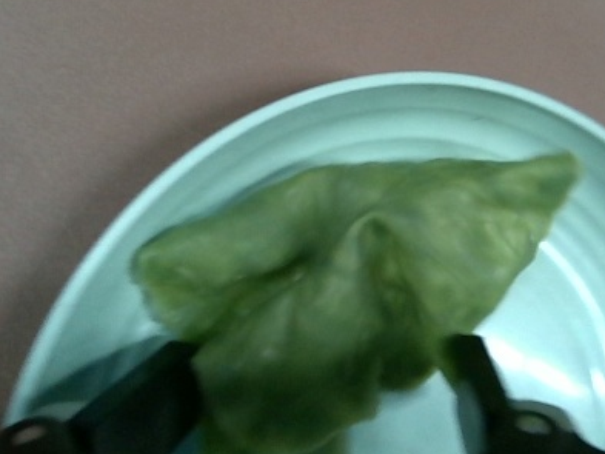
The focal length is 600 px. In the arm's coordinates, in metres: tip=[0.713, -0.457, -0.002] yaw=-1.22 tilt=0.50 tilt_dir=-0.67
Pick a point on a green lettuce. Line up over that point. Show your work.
Green lettuce: at (320, 293)
Going straight down, the gripper lands at: (324, 375)
Error right in the picture: about -0.013 m
Error up in the picture: about 0.025 m
Picture right, in the arm's axes = (cos(yaw), sin(yaw)) = (cos(-1.22), sin(-1.22)) = (0.344, -0.939)
Picture up, in the arm's axes = (-sin(yaw), cos(yaw)) = (0.939, 0.344)
Move = error right * picture right + error up * picture up = -0.013 * (0.344, -0.939) + 0.025 * (0.939, 0.344) = (0.019, 0.021) m
Goal = tip + move = (0.713, -0.457) + (0.019, 0.021) = (0.732, -0.436) m
Length of the move = sqrt(0.019^2 + 0.021^2) = 0.028 m
Lined up already (within 0.02 m)? 0.028 >= 0.02, so no
